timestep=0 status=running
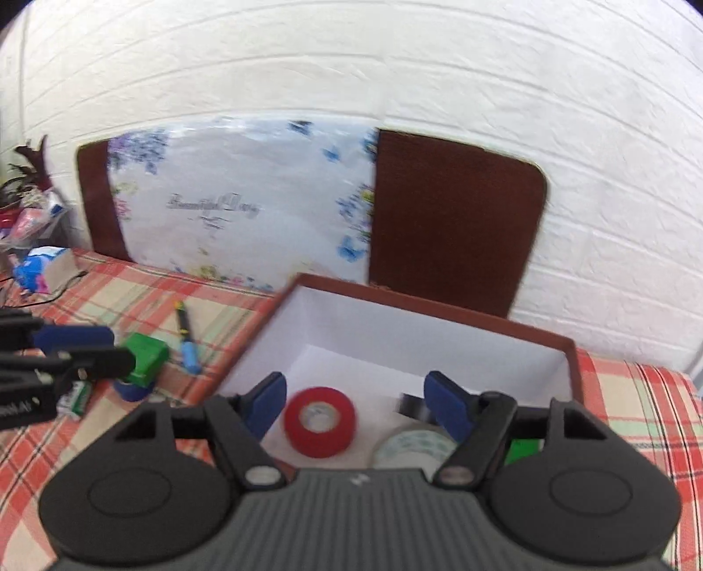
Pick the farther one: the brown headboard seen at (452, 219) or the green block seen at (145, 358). Of the brown headboard seen at (452, 219) and the green block seen at (145, 358), the more remote from the camera is the brown headboard.
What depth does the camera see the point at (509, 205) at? By my estimate, the point at (509, 205) is 337 mm from the camera.
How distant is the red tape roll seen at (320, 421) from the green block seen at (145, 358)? Measured point to point, the green block seen at (145, 358) and the red tape roll seen at (320, 421) are 206 mm apart.
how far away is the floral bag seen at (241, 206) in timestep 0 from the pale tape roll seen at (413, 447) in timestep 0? As the crow flies, the pale tape roll seen at (413, 447) in timestep 0 to the floral bag seen at (241, 206) in timestep 0 is 363 mm.
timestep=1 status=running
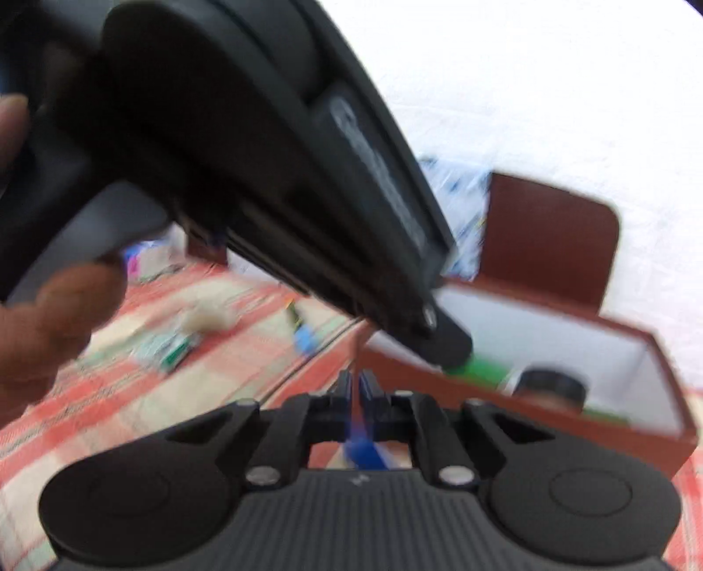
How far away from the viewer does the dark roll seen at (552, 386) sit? The camera is separated from the dark roll seen at (552, 386) by 253 mm.
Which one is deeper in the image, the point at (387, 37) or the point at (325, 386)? Ranking the point at (325, 386) and the point at (387, 37) by depth, the farther comes out as the point at (387, 37).
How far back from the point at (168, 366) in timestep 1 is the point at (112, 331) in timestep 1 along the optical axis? Relative to the point at (168, 366) in timestep 1, the point at (112, 331) in timestep 1 is further back by 49 mm.
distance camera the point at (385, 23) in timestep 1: From the lens, the point at (385, 23) in timestep 1 is about 387 mm away.
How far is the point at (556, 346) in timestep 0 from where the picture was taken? From the lens, the point at (556, 346) in timestep 0 is about 265 mm away.
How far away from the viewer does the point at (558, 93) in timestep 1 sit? The point at (558, 93) in timestep 1 sits 332 mm from the camera.
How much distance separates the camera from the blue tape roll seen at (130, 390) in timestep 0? From the lens, the blue tape roll seen at (130, 390) in timestep 0 is about 290 mm away.
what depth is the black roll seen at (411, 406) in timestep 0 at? The photo places the black roll seen at (411, 406) in timestep 0 at a depth of 265 mm.
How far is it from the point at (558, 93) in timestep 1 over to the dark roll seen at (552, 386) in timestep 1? The distance from the point at (558, 93) in timestep 1 to the dark roll seen at (552, 386) in timestep 1 is 400 mm.
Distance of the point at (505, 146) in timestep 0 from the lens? The distance between the lens and the point at (505, 146) in timestep 0 is 317 mm.
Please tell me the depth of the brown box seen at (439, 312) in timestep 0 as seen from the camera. The photo places the brown box seen at (439, 312) in timestep 0 at a depth of 293 mm.
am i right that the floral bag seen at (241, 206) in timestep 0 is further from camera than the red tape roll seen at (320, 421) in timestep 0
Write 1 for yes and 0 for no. 1
